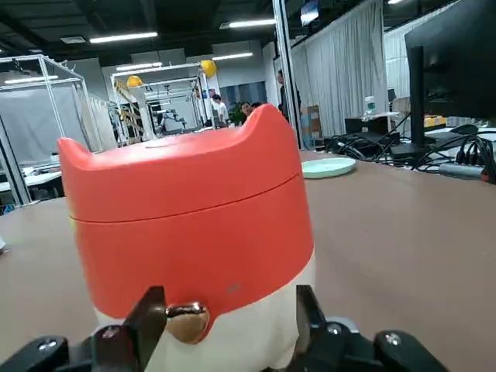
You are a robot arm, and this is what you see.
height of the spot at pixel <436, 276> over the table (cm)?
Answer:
0.0 centimeters
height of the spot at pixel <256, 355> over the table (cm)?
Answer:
4.1 centimeters
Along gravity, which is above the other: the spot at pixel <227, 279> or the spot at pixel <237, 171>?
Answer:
the spot at pixel <237, 171>
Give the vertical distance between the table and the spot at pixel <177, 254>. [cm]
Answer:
12.6 centimeters
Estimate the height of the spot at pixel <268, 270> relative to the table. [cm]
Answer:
10.0 centimeters
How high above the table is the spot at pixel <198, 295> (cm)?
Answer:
9.8 centimeters
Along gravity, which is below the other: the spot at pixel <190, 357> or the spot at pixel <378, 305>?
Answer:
the spot at pixel <378, 305>
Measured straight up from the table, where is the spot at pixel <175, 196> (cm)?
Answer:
15.8 centimeters
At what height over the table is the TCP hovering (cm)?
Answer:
10.6 centimeters
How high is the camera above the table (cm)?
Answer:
19.1 centimeters
